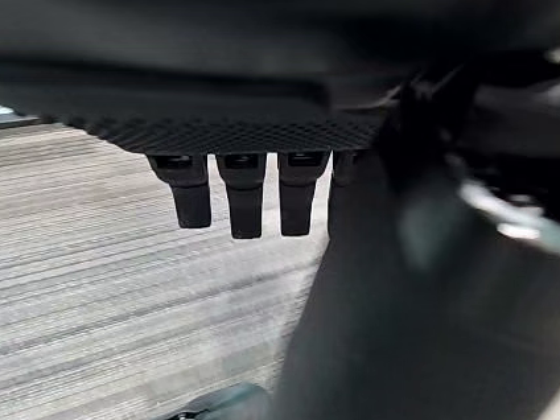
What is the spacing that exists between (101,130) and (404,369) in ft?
0.235

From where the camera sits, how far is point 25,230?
53.2cm

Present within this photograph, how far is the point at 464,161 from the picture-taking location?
6.3 cm

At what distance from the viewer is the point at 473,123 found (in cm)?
6.1

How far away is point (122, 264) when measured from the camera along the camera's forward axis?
1.791 feet

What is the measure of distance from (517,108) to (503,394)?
0.049m

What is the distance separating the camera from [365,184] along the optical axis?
0.241ft

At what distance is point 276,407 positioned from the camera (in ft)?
0.363

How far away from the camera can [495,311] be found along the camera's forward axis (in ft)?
0.215

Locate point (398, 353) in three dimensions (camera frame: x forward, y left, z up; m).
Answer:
(0.075, -0.021, -0.026)

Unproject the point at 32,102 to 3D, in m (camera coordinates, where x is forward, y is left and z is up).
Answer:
(0.062, 0.039, 0.017)

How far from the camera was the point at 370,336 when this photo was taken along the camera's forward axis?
3.03 inches

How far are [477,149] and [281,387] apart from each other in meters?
0.077

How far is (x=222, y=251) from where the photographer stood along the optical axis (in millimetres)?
586

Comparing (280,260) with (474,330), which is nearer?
(474,330)

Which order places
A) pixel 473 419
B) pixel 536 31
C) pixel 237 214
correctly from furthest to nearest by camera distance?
pixel 237 214 > pixel 473 419 > pixel 536 31

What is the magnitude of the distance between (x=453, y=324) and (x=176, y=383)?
0.519 m

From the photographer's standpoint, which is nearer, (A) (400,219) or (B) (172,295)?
(A) (400,219)

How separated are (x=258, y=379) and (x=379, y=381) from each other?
510mm

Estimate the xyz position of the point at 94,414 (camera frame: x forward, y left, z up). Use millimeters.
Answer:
(489, 223, -245)

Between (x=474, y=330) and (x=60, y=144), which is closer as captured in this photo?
(x=474, y=330)

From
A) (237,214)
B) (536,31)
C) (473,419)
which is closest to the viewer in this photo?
(536,31)

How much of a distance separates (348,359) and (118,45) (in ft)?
0.228
